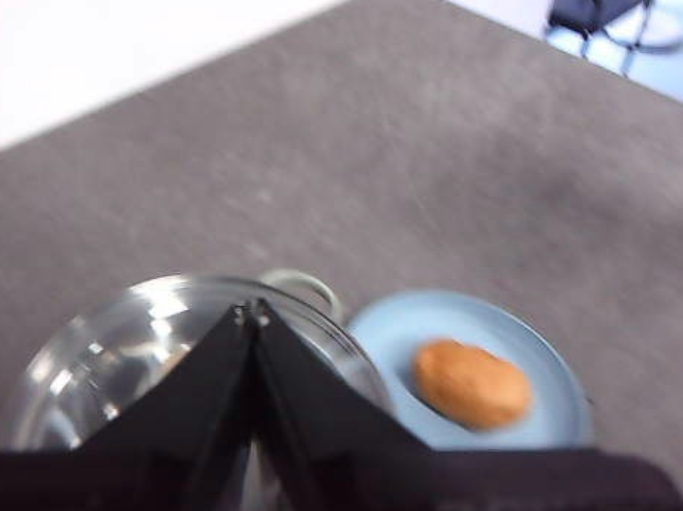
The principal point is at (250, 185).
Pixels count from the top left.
(1) What is the position of the potato in mm, measured from the camera along the axes x forward, y left, z up?
Solution: 528, -174, -155
(2) Please provide the camera-relative position of the lid as an (x, y, z) triple in mm, using the convention x forward, y left, z up.
Solution: 479, 98, -127
